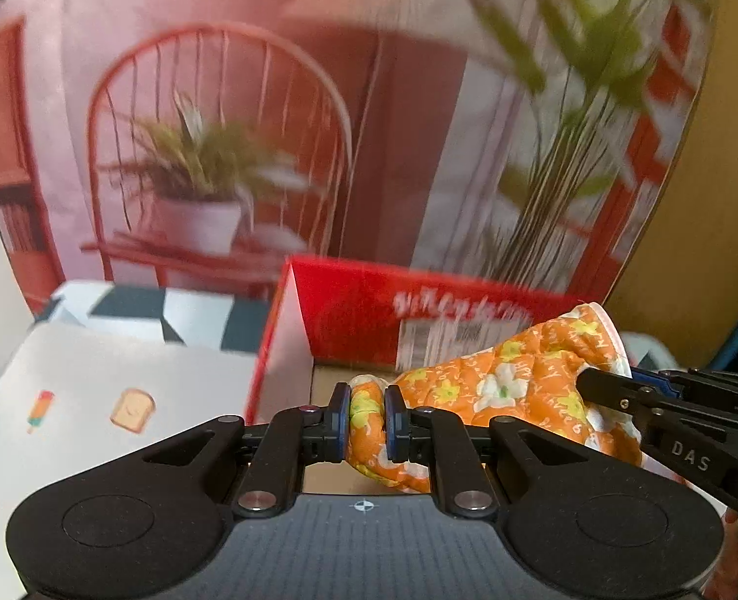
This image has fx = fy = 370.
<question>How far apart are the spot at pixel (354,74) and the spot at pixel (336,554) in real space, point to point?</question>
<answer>I'd say 43.0 centimeters.</answer>
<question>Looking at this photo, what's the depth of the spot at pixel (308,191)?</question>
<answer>It's 45.3 centimeters away.</answer>
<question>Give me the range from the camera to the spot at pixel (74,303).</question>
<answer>About 35.1 centimeters from the camera.</answer>
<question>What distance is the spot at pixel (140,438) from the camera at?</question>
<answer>Looks like 25.1 centimeters.</answer>
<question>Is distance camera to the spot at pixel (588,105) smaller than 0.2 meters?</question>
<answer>No.</answer>
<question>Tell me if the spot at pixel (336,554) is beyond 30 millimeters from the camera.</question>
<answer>Yes.</answer>
